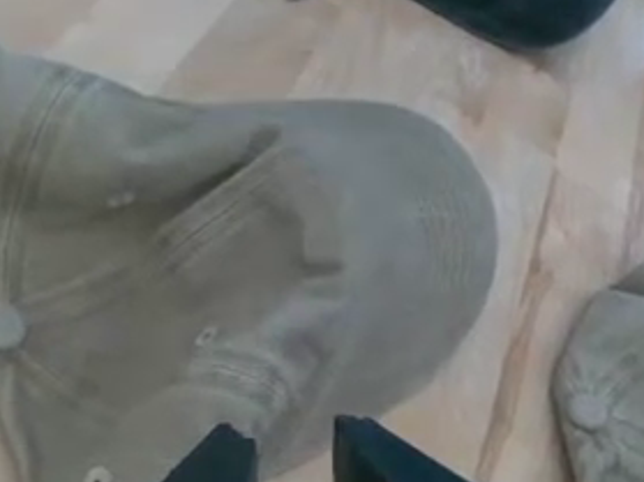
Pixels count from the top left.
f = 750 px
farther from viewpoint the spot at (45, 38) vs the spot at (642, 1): the spot at (642, 1)
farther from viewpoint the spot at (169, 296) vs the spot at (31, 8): the spot at (31, 8)
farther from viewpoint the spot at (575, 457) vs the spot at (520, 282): the spot at (520, 282)
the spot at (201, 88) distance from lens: 13 inches
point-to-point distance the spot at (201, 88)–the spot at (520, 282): 7 inches
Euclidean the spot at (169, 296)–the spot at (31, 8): 6 inches
